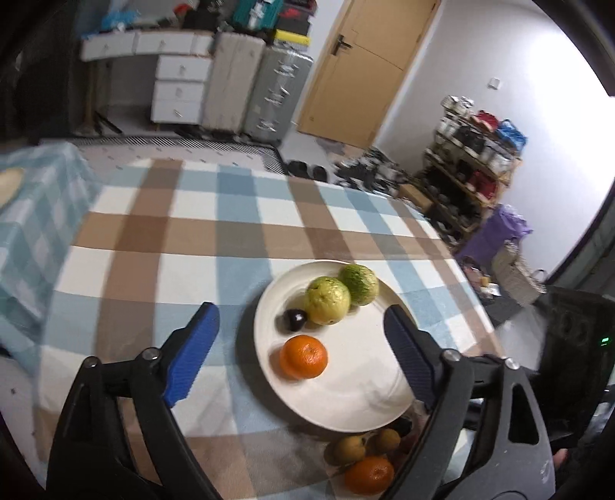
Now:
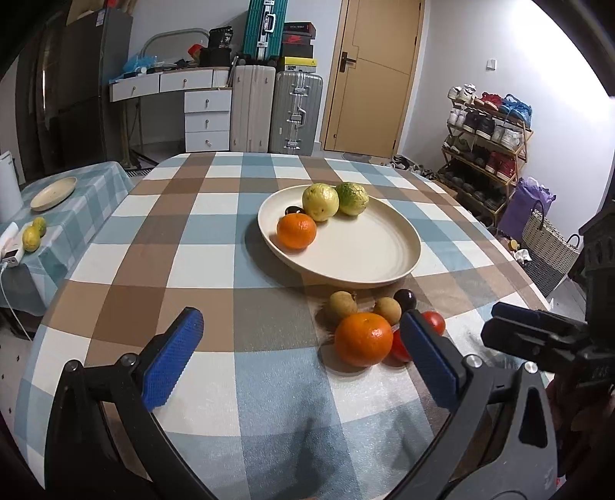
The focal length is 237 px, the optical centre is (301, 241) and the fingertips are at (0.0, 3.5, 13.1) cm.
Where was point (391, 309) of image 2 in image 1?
[392, 443]
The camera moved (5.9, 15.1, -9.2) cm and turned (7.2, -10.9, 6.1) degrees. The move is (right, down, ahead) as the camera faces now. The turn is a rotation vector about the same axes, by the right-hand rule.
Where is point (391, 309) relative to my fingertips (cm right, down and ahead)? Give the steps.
Match in image 1: (392, 443)
Lens distortion: too large to triangulate
Estimated depth: about 20.6 cm
Right of the camera: about 8.5 cm
Down from the camera: about 6.4 cm
From the fingertips = (right, down, depth) - fingertips = (8.5, 6.4, 20.6) - (0.0, 3.5, 13.1) = (8.5, 2.9, 7.5) cm
Is that point where the fingertips would close? no
